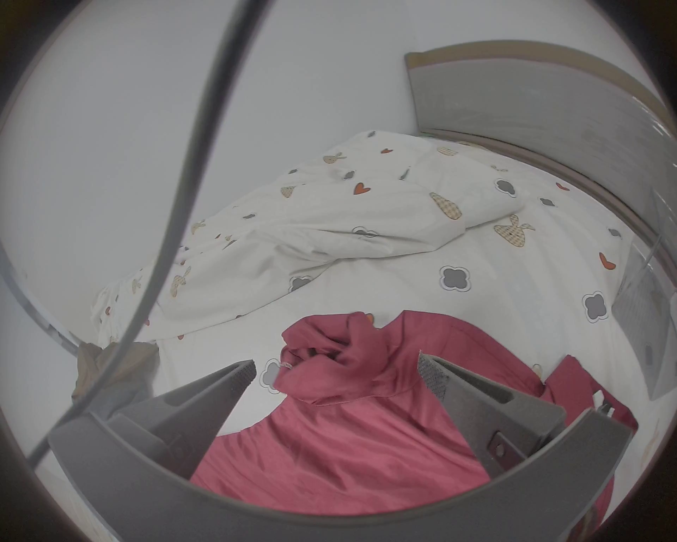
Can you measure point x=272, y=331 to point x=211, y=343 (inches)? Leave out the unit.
5.9
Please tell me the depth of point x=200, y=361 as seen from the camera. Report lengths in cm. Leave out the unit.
27.4
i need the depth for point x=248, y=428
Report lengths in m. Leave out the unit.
0.171
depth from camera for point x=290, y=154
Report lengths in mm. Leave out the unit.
642
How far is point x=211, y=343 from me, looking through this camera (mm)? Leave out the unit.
296
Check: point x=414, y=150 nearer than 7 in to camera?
no
